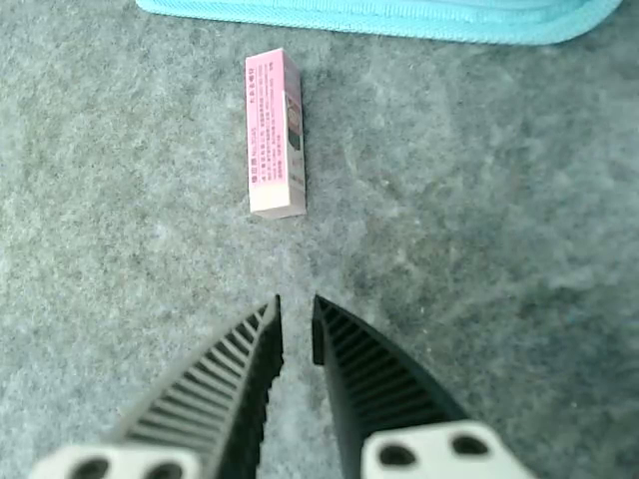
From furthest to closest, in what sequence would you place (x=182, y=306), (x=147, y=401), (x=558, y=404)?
(x=182, y=306)
(x=558, y=404)
(x=147, y=401)

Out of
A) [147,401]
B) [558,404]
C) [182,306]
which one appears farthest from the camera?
[182,306]

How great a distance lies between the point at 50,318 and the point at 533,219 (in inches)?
7.56

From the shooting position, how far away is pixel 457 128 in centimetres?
14.2

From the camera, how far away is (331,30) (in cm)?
16.2

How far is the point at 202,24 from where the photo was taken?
0.609 feet

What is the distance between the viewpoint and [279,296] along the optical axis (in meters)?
0.140

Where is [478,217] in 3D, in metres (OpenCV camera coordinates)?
(0.049, -0.008, 0.136)

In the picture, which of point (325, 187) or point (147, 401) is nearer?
point (147, 401)

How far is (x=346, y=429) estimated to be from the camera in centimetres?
8.8

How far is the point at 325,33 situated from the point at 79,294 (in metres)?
0.144

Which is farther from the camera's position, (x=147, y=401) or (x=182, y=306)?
(x=182, y=306)

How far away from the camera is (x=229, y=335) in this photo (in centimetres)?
11.2

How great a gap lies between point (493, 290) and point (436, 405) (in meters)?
0.057

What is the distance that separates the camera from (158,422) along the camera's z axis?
0.275 ft

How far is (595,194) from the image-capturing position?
0.126m

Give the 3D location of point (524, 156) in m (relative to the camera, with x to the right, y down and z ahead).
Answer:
(0.061, -0.026, 0.134)

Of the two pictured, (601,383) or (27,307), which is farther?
(27,307)

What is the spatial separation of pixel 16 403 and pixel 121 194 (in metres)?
0.102

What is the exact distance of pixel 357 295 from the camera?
14.6cm

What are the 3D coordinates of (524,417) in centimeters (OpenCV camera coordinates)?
(5.7, 4.9, 12.6)

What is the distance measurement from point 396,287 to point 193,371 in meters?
0.069

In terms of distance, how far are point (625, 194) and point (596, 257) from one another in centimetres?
1.9
